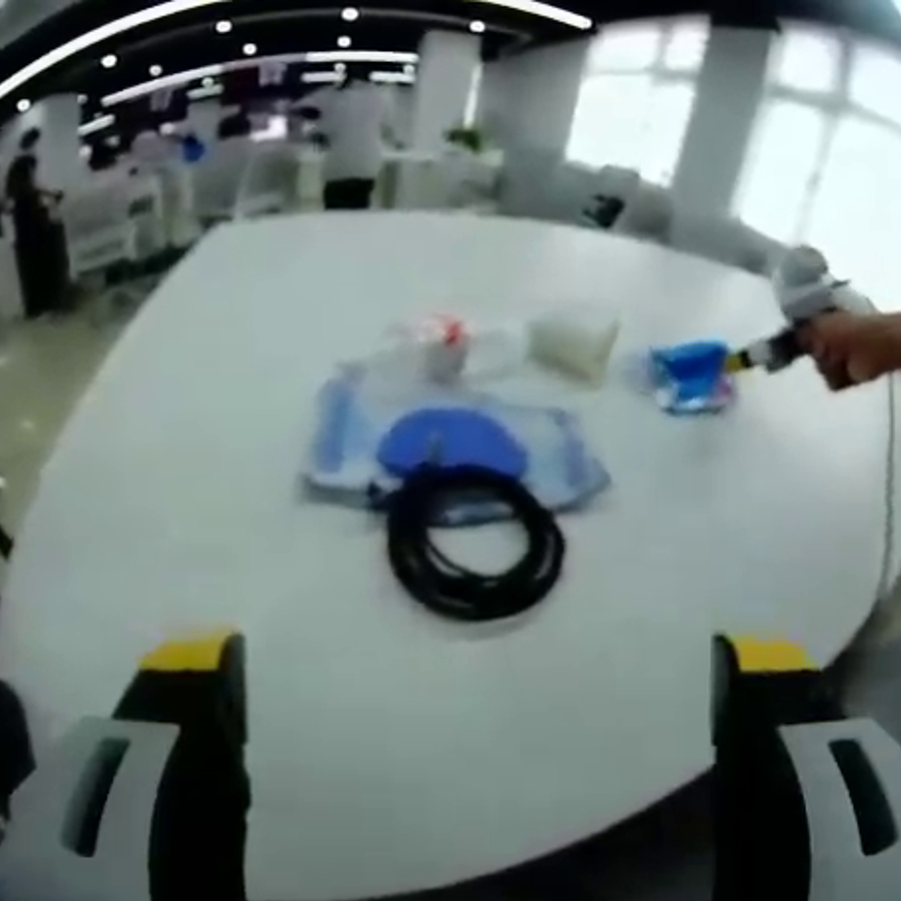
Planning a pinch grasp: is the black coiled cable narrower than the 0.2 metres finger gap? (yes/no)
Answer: Yes.
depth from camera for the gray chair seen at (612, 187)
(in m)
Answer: 2.362 metres.
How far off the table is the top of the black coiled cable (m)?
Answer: 0.023 metres.
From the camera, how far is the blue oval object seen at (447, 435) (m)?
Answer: 0.315 metres.
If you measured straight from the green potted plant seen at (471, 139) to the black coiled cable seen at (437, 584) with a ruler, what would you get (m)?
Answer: 3.766 metres.
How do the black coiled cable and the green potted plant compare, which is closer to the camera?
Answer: The black coiled cable.
